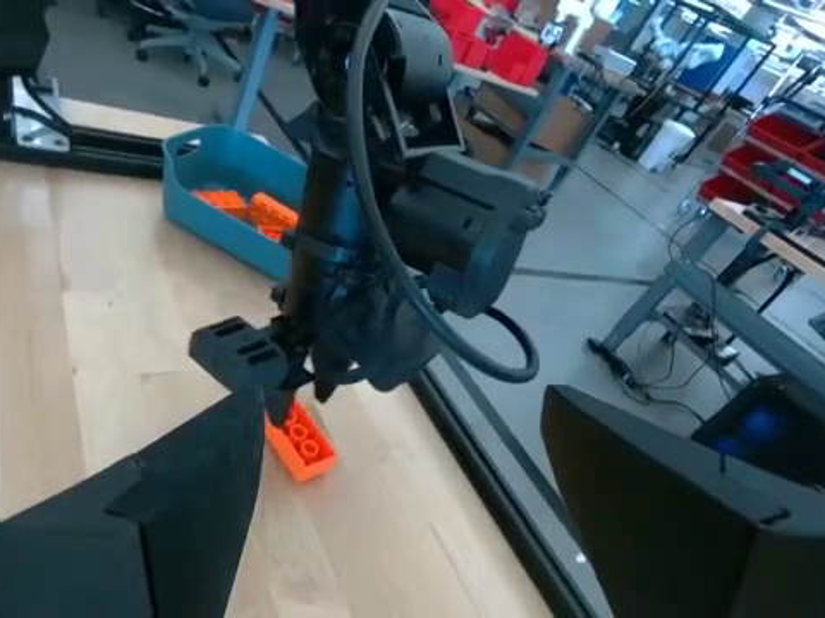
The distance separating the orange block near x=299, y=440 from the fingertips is 13 inches.
